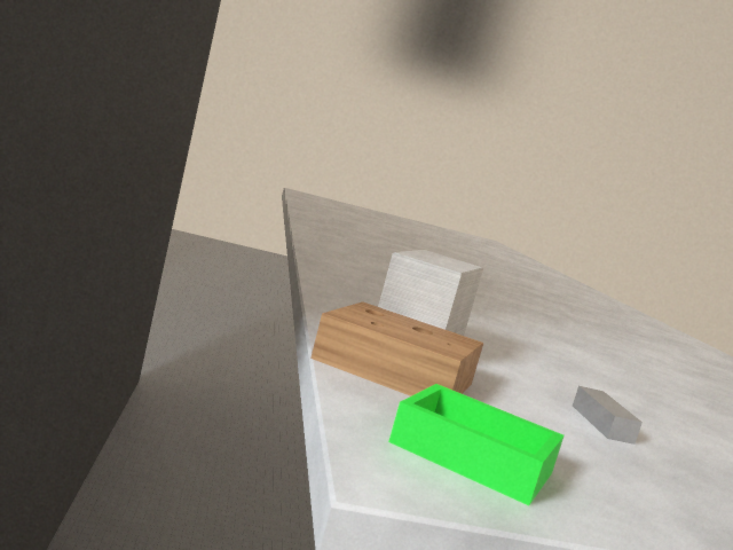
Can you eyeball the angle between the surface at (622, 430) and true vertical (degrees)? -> 0 degrees.
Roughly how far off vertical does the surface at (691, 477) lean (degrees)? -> 90 degrees.
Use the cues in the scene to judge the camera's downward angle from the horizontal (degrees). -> 9 degrees.
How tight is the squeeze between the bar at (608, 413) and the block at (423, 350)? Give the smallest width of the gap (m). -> 0.085 metres.
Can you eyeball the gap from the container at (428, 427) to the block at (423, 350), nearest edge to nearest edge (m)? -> 0.032 metres.
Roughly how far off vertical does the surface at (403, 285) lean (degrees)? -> 0 degrees.
